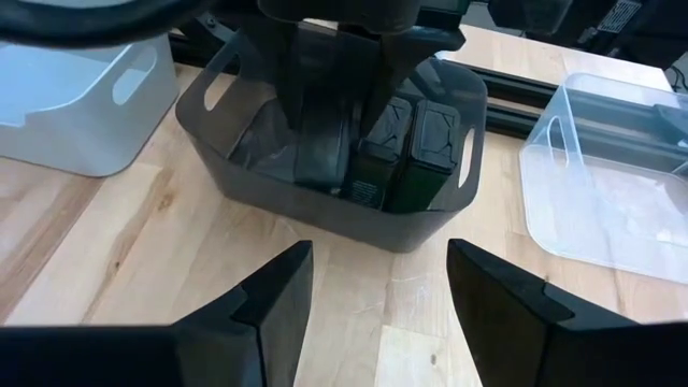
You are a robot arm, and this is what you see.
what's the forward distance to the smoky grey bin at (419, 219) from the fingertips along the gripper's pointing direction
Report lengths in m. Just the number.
0.102
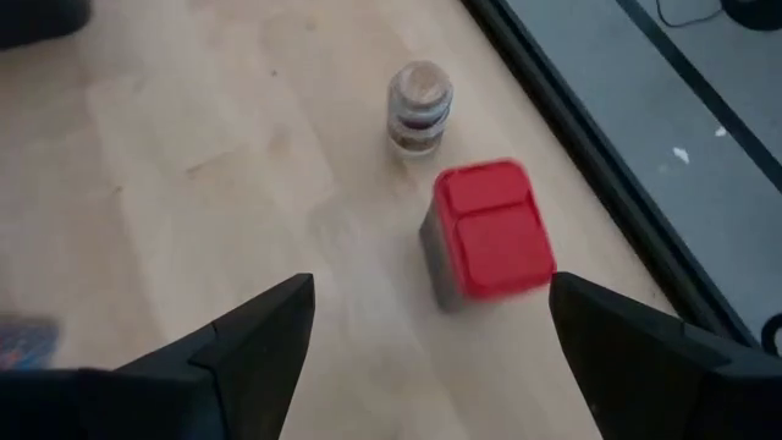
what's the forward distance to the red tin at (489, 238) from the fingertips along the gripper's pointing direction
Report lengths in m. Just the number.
0.073
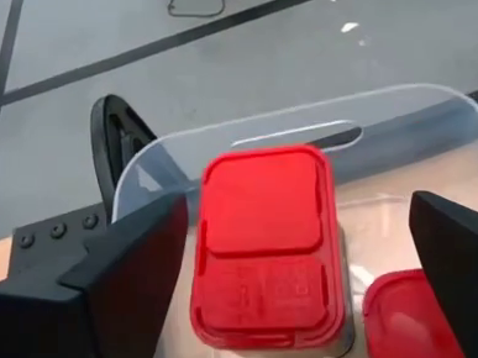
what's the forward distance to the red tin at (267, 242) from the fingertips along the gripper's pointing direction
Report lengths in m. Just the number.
0.012
